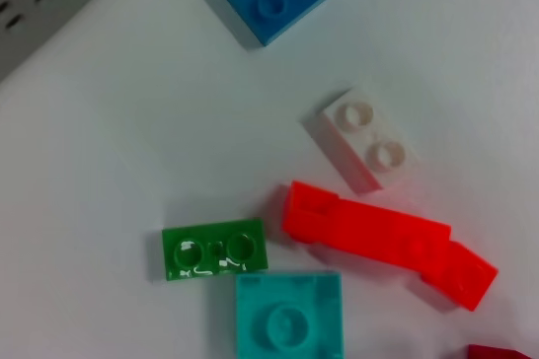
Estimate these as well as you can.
how long is the red block located at [388, 236] actually, not in the image
Tell me briefly.
Answer: Estimated 4.8 cm.
What does the red block located at [388, 236] measure across? Tell me briefly.
Answer: About 1.5 cm.
Before I go further, how long is the white block located at [373, 144]? Tell me briefly.
Answer: About 3.0 cm, I think.
Not the length, the width: how wide is the white block located at [373, 144]? Tell me briefly.
Answer: It measures about 1.6 cm.
What's the distance between the red block located at [388, 236] and the white block located at [373, 144]? Tell me briefly.
Answer: Looks like 2.8 cm.
